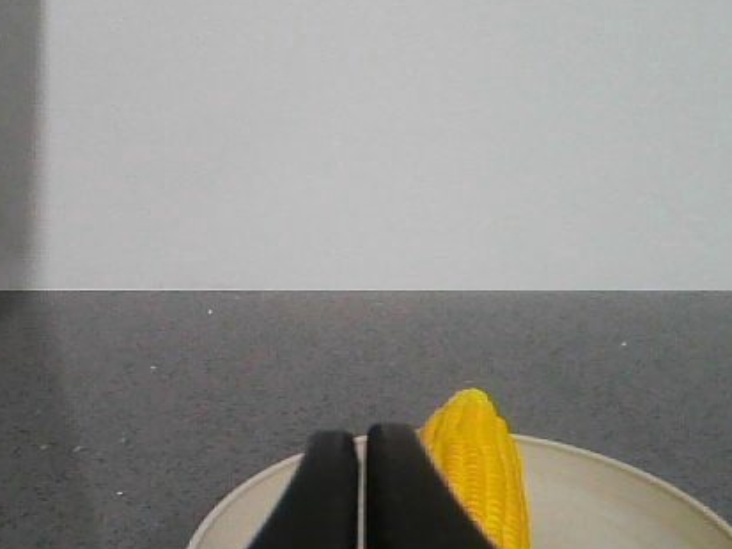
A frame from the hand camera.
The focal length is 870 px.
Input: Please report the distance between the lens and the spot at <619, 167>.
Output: It's roughly 662 mm from the lens.
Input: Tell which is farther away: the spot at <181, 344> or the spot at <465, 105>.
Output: It's the spot at <465, 105>.
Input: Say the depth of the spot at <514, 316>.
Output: I'd say 595 mm.
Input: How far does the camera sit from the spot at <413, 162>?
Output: Roughly 658 mm from the viewpoint.
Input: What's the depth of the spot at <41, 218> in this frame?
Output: Approximately 663 mm.
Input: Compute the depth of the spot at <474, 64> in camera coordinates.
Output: About 636 mm.
